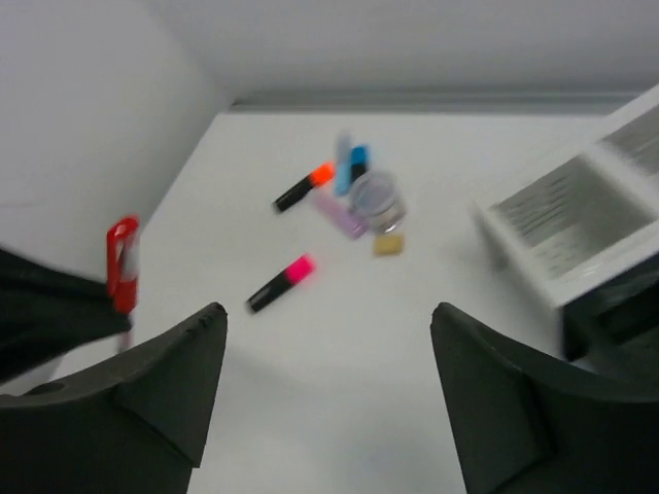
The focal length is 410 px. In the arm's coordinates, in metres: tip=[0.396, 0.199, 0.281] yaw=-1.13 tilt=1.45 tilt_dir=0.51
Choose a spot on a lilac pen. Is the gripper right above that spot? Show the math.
Lilac pen: pixel (351, 225)
Going straight down, the gripper lands at: (468, 433)
Error right in the image ≈ -0.097 m
Error up in the image ≈ 0.251 m
Image right, in the arm's axes = (cos(yaw), sin(yaw)) = (cos(-1.13), sin(-1.13)) = (0.427, -0.904)
Image up, in the arm's axes = (-sin(yaw), cos(yaw)) = (0.904, 0.427)
Move = error right * image right + error up * image up = -0.097 * (0.427, -0.904) + 0.251 * (0.904, 0.427) = (0.185, 0.195) m
Goal = tip + move = (0.396, 0.199) + (0.185, 0.195) = (0.581, 0.394) m
Distance to move = sqrt(0.185^2 + 0.195^2) = 0.269 m
Lined up (within 0.02 m)? 0.269 >= 0.02, so no
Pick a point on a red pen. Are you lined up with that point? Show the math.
Red pen: pixel (125, 234)
Going straight down, the gripper lands at: (468, 433)
Error right in the image ≈ -0.075 m
Error up in the image ≈ 0.035 m
Image right, in the arm's axes = (cos(yaw), sin(yaw)) = (cos(-1.13), sin(-1.13)) = (0.427, -0.904)
Image up, in the arm's axes = (-sin(yaw), cos(yaw)) = (0.904, 0.427)
Move = error right * image right + error up * image up = -0.075 * (0.427, -0.904) + 0.035 * (0.904, 0.427) = (0.000, 0.083) m
Goal = tip + move = (0.396, 0.199) + (0.000, 0.083) = (0.396, 0.282) m
Distance to move = sqrt(0.000^2 + 0.083^2) = 0.083 m
Lined up (within 0.02 m)? 0.083 >= 0.02, so no
